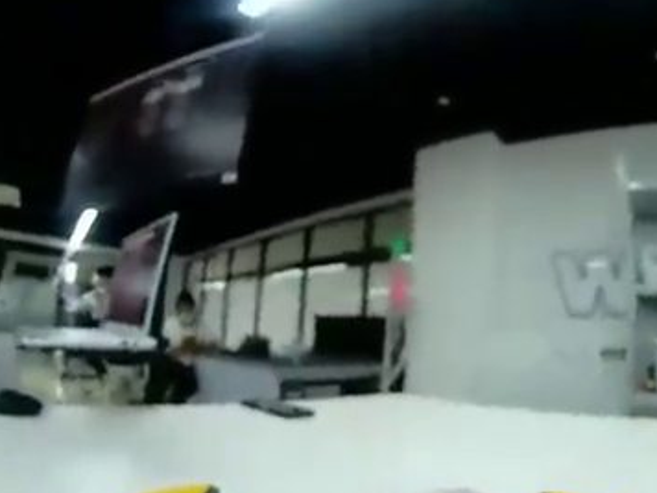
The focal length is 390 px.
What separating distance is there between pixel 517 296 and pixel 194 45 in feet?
9.823

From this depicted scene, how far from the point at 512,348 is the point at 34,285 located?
570.4cm

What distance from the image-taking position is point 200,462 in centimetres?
41.0

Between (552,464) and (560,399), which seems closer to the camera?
(552,464)

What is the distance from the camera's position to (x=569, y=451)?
48.3 centimetres

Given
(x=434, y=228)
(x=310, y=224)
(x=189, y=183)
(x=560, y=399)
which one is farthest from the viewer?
(x=310, y=224)

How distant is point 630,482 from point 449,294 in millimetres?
2628

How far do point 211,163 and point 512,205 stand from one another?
2639 mm

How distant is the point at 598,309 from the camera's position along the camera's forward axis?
7.159 feet

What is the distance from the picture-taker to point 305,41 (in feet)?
8.034

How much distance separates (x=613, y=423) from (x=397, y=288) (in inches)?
91.58

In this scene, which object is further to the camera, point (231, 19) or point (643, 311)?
point (231, 19)

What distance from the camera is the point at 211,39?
96.09 inches

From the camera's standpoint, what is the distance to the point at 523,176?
9.123 ft

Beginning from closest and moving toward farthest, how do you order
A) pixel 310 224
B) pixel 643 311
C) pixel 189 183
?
pixel 189 183, pixel 643 311, pixel 310 224

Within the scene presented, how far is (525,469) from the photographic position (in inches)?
16.27

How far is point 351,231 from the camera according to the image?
15.086 ft

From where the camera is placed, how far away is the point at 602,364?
2.047 meters

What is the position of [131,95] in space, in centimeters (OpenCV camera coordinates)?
(-50.7, -40.8, 86.7)

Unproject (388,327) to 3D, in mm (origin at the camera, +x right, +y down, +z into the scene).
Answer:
(465, 627, 2960)

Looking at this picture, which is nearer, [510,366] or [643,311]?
[643,311]

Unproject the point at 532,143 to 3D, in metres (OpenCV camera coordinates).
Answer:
(1.602, -0.902, 2.792)

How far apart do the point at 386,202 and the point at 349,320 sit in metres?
1.526
